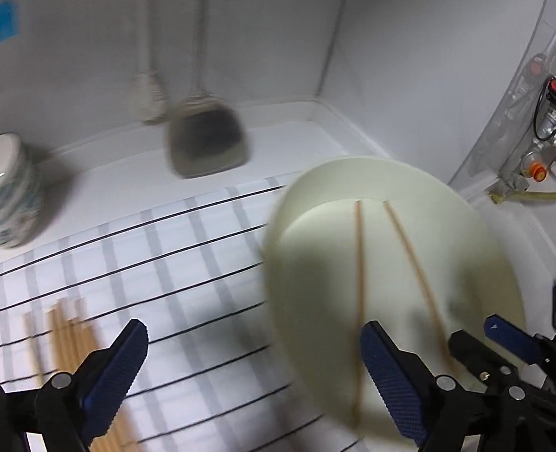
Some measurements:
How far from point (447, 214) is point (97, 443) in cm? Round it.
43
the depth at point (97, 443) in cm? Round it.
14
Who's closer to the camera, point (447, 214) or point (473, 354)?
point (473, 354)
What is the Euclidean distance between point (43, 330) and point (473, 354) in cm? Round it.
34
How far from the camera would you say point (375, 318) is in cm? Round it.
24
Say the depth of point (132, 62). Report lengths in cm. Round it.
26
distance point (375, 318) and point (132, 62)
Report lengths in cm. Round it.
37
